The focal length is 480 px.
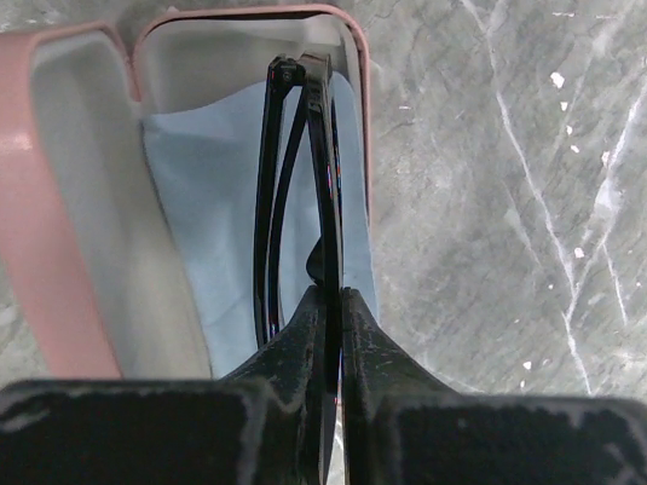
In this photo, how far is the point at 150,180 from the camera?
0.465 ft

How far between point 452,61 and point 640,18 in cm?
7.2

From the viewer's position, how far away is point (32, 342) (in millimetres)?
191

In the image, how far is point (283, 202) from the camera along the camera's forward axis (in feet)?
0.488

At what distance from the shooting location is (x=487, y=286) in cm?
21.3

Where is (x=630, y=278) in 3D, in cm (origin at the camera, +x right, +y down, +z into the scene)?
(15.1, 1.8, 22.6)

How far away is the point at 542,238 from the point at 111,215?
0.565 feet

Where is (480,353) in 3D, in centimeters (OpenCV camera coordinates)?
(7.9, 5.6, 23.3)

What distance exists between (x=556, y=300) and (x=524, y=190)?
0.218 feet

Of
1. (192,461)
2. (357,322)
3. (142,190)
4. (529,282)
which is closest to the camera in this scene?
(192,461)

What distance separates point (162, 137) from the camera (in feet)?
0.446

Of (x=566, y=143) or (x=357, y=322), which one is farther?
(x=566, y=143)

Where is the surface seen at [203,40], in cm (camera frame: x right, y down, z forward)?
(-3.7, -6.3, 14.9)

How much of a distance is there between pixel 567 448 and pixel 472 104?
0.160m

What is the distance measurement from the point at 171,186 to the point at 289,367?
7.8cm

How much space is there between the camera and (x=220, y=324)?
0.170 m

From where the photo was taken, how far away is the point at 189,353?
0.568 feet

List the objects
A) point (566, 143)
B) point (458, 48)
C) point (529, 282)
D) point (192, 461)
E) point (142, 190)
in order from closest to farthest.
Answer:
1. point (192, 461)
2. point (142, 190)
3. point (458, 48)
4. point (566, 143)
5. point (529, 282)

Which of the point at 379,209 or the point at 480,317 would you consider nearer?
the point at 379,209

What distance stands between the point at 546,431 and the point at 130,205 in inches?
5.10

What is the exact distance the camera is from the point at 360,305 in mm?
126

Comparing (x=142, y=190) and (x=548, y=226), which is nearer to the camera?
(x=142, y=190)

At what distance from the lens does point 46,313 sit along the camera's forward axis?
0.094 m
